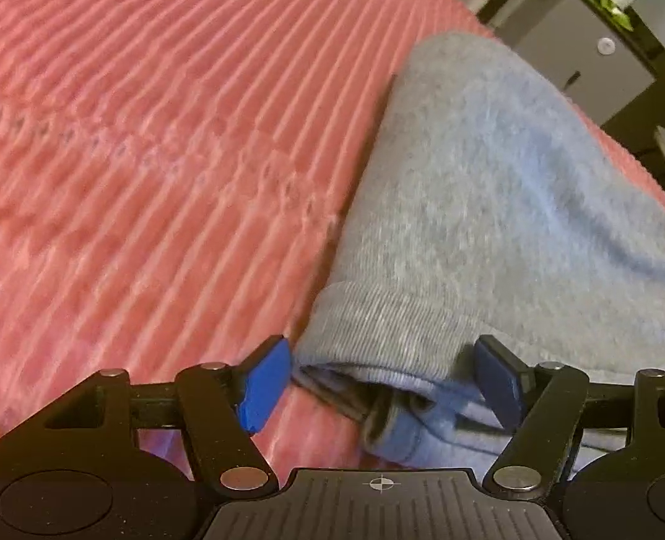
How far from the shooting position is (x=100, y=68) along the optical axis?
0.680 feet

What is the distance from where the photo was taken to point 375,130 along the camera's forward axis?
0.285 m

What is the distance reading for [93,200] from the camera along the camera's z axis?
0.597 ft

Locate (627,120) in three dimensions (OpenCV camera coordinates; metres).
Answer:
(0.970, -0.489, 1.269)

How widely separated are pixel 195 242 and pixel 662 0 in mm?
1615

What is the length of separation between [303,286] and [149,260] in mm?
70

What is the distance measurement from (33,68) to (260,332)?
17.8 centimetres

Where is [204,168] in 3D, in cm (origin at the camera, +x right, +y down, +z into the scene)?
(-6.2, -4.7, 21.4)

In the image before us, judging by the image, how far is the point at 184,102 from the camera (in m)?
0.224

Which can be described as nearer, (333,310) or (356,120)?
(333,310)

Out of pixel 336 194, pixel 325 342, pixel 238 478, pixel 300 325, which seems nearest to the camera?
pixel 238 478

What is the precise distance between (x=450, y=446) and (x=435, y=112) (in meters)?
0.171

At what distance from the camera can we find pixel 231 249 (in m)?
0.204

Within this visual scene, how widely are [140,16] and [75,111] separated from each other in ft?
0.279

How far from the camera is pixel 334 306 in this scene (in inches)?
7.18

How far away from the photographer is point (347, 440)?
189mm

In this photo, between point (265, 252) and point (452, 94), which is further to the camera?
point (452, 94)

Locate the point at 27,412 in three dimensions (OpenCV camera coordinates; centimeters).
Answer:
(-11.1, 5.3, 13.7)

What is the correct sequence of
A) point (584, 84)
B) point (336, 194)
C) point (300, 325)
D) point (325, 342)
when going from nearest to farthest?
point (325, 342)
point (300, 325)
point (336, 194)
point (584, 84)

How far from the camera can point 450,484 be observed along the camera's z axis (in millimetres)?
63

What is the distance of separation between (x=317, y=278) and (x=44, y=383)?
130 mm

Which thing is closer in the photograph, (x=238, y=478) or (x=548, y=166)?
(x=238, y=478)

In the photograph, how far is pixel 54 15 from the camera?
20.3cm
